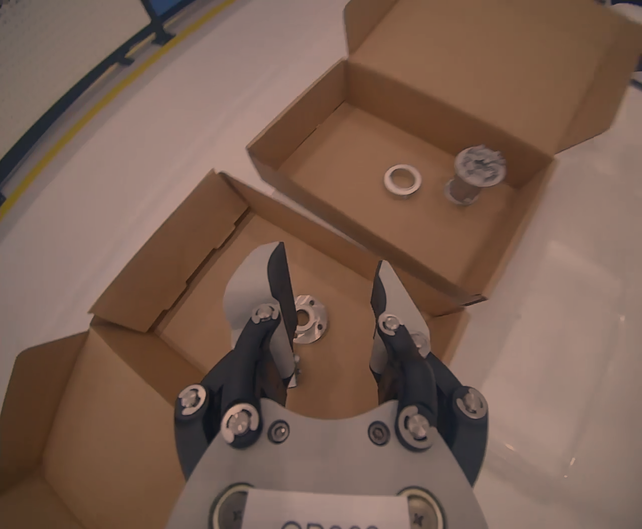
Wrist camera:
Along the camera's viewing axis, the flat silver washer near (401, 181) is 0.34 metres out.
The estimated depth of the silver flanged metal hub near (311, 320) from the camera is 0.28 metres.
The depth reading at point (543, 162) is 0.28 metres.
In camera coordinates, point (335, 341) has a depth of 0.28 metres.
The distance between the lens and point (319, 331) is 0.28 metres.
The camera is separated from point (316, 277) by 0.31 metres.
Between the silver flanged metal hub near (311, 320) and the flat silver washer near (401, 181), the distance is 0.23 metres.
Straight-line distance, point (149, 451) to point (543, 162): 0.55 metres.
